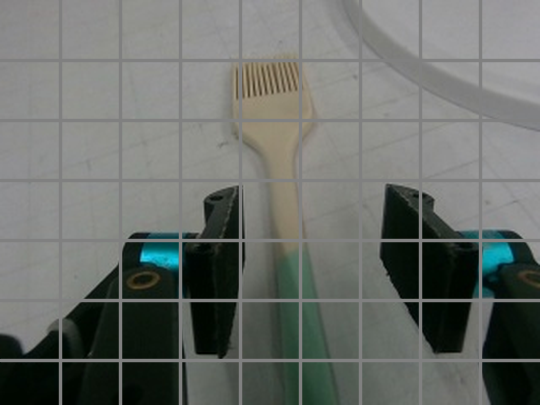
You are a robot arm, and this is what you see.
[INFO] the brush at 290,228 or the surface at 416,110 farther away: the surface at 416,110
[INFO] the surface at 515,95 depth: 13.1 cm
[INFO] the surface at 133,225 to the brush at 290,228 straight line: 5.7 cm
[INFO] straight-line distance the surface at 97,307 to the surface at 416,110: 13.3 cm
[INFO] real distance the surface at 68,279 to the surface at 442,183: 13.4 cm
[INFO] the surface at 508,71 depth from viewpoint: 13.7 cm
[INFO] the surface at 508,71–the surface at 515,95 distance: 1.2 cm
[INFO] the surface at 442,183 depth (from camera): 12.9 cm
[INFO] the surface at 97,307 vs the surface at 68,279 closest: the surface at 97,307
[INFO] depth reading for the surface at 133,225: 13.3 cm
